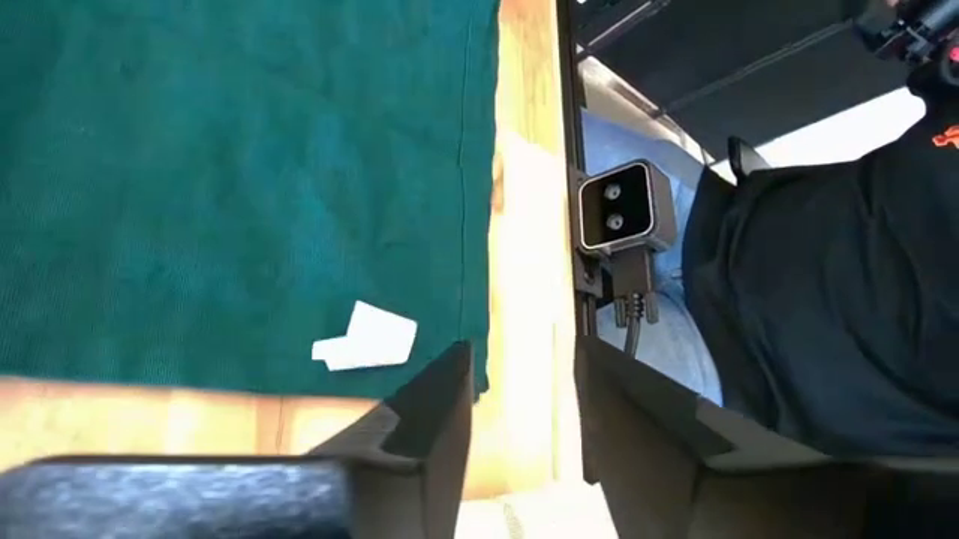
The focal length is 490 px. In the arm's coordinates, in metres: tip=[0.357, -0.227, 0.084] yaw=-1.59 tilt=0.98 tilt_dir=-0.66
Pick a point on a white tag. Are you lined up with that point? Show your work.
White tag: at (375, 345)
Going straight down, the gripper lands at: (342, 399)
Gap right in the picture ≈ 0.011 m
Gap up in the picture ≈ 0.021 m
Picture right, in the arm's axes = (cos(yaw), sin(yaw)) = (cos(-1.59), sin(-1.59)) = (-0.019, -1.000)
Picture up, in the arm's axes = (-sin(yaw), cos(yaw)) = (1.000, -0.019)
Move = gap right × picture right + gap up × picture up = 0.011 × (-0.019, -1.000) + 0.021 × (1.000, -0.019) = (0.021, -0.011) m
Goal = tip + move = (0.357, -0.227) + (0.021, -0.011) = (0.378, -0.238) m
Length of the move = √(0.021² + (-0.011)²) = 0.024 m
Lined up (within 0.02 m)? 0.024 ≥ 0.02, so no
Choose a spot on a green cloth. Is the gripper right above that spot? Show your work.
Green cloth: at (247, 136)
Going straight down, the gripper lands at: (342, 399)
Gap right in the picture ≈ -0.050 m
Gap up in the picture ≈ 0.087 m
Picture right, in the arm's axes = (cos(yaw), sin(yaw)) = (cos(-1.59), sin(-1.59)) = (-0.019, -1.000)
Picture up, in the arm's axes = (-sin(yaw), cos(yaw)) = (1.000, -0.019)
Move = gap right × picture right + gap up × picture up = -0.050 × (-0.019, -1.000) + 0.087 × (1.000, -0.019) = (0.088, 0.048) m
Goal = tip + move = (0.357, -0.227) + (0.088, 0.048) = (0.445, -0.179) m
Length of the move = √(0.088² + 0.048²) = 0.100 m
Lined up (within 0.02 m)? 0.100 ≥ 0.02, so no
